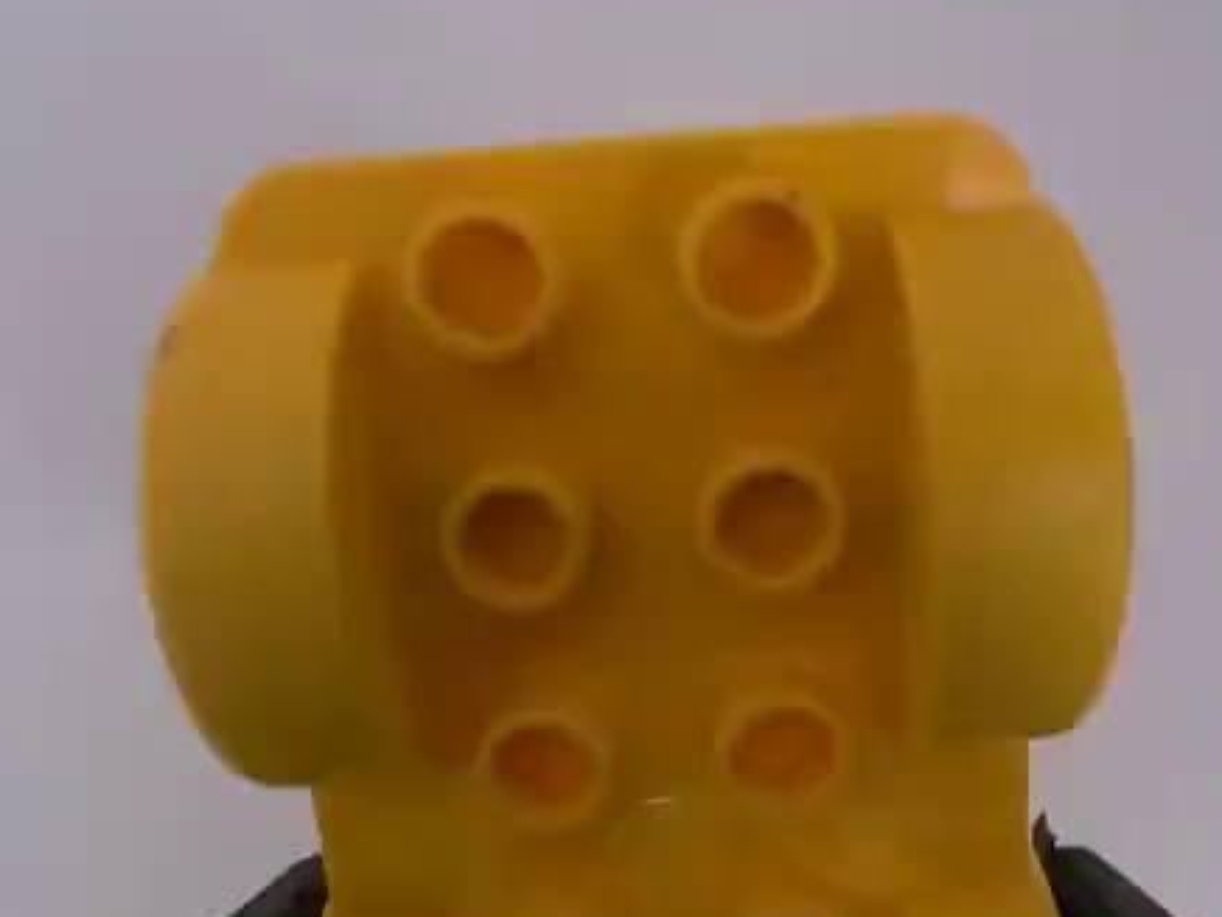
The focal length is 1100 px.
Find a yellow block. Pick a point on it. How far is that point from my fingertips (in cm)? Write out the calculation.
Where the fingertips would meet: pixel (699, 913), depth: about 9.5 cm
Yellow block: pixel (646, 646), depth: about 7.3 cm
Forward = object depth - fingertip depth = 7.3 - 9.5 = -2.2 cm
Right of the fingertips: about -0.4 cm
Down from the fingertips: about -2.6 cm
Distance = sqrt(forward^2 + right^2 + down^2) = sqrt((-2.2)^2 + (-0.4)^2 + (-2.6)^2) = 3.4 cm
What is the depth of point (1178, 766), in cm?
17.5
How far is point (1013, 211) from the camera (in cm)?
6.5
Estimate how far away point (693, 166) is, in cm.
6.7
